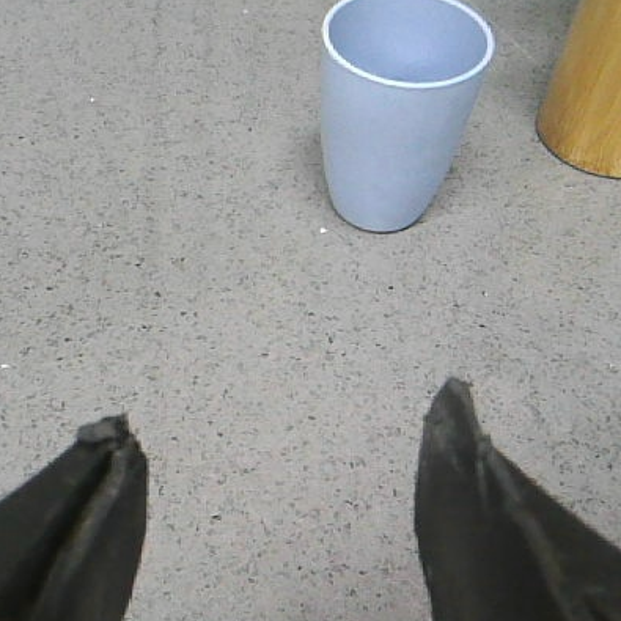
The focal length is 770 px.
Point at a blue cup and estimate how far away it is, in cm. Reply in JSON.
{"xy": [409, 52], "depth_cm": 39.6}
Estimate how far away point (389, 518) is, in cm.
31.9
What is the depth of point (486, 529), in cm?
9.5
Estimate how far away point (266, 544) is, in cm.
31.0
